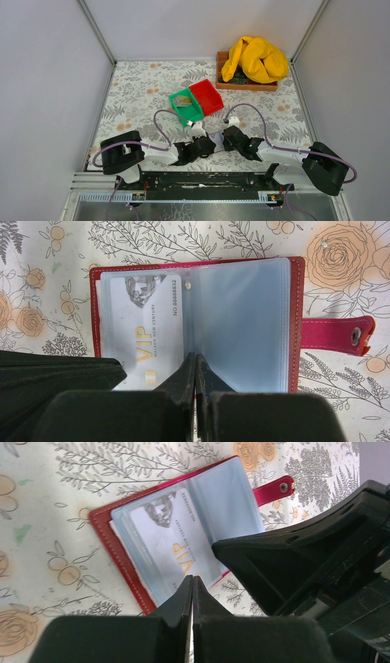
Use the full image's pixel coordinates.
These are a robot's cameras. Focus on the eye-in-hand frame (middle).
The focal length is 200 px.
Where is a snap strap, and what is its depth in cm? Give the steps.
Pixel: (338, 336)
Endpoints: (337, 319), (337, 351)
Size in pixels = 351 - 319 = 32 px
Actual size ≈ 2.2 cm
Depth = focal length * actual size / size in pixels = 200 * 2.2 / 32 = 13.8 cm
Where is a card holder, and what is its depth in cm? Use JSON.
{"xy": [239, 322], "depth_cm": 13.5}
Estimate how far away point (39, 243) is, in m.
0.167
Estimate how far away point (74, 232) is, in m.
0.160
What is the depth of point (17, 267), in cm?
17.4
